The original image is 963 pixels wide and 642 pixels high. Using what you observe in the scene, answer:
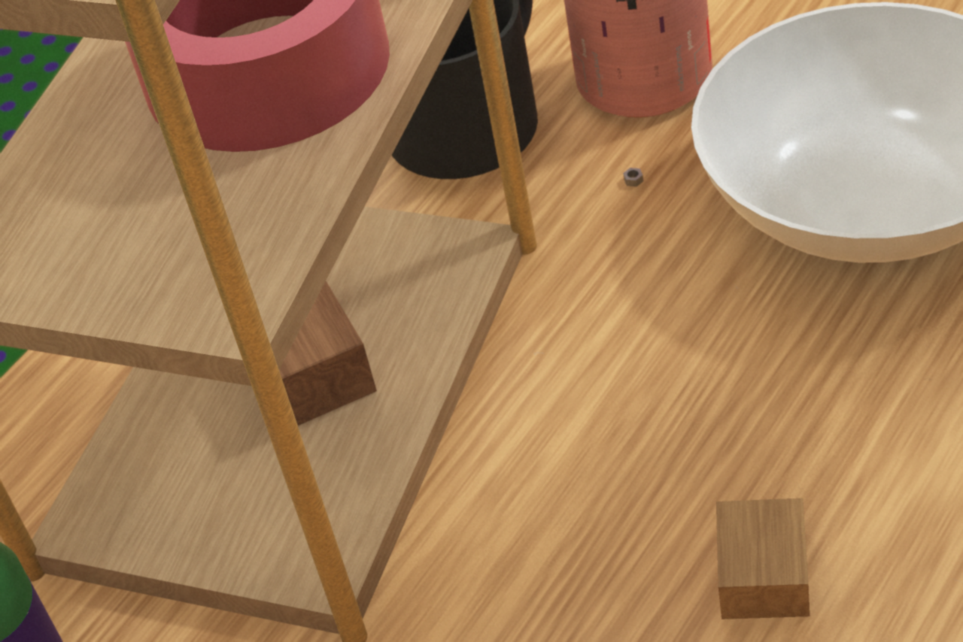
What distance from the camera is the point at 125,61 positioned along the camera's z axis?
0.89 meters

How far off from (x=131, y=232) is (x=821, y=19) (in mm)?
426

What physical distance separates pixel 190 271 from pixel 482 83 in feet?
0.98

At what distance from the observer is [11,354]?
2.39 m

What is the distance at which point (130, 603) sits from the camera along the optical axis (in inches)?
35.62

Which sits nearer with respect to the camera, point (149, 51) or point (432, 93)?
point (149, 51)

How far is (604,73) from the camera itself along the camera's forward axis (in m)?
1.07

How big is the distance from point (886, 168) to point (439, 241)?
24.1 centimetres

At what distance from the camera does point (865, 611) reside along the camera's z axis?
841 millimetres

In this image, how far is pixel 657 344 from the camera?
96.8 centimetres

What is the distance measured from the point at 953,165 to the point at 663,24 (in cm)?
17.1

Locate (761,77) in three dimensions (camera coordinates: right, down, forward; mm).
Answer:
(152, -132, 1041)

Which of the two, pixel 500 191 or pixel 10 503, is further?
pixel 500 191

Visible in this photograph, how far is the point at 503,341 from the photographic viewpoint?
0.98 m

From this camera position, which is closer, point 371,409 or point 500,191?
point 371,409

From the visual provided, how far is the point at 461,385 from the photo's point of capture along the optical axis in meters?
0.96

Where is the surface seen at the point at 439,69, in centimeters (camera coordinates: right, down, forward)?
(-2.2, -13.3, 102.0)
